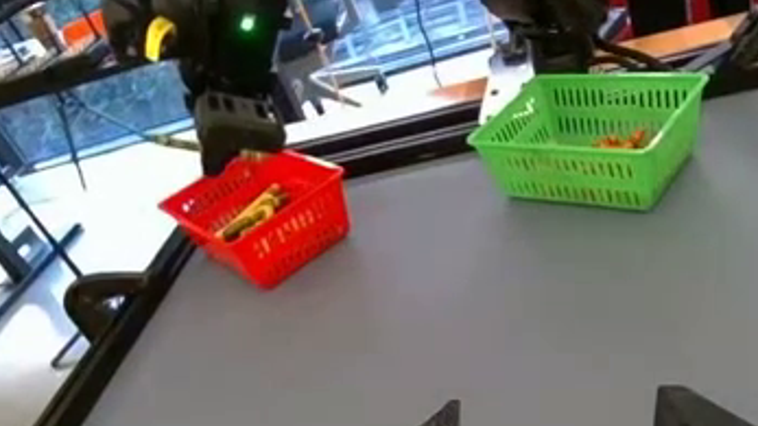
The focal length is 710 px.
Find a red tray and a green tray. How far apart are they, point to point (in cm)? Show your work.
Red tray: at (306, 226), depth: about 56.6 cm
Green tray: at (573, 108), depth: about 59.5 cm
Difference across the image: about 24.0 cm
Depth difference = 59.5 - 56.6 = 2.9 cm
Straight-line distance = sqrt(difference across the image^2 + depth difference^2) = sqrt(24.0^2 + 2.9^2) = 24.2 cm
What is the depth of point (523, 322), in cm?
44.9
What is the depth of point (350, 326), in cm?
49.6
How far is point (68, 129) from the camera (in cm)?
343.6
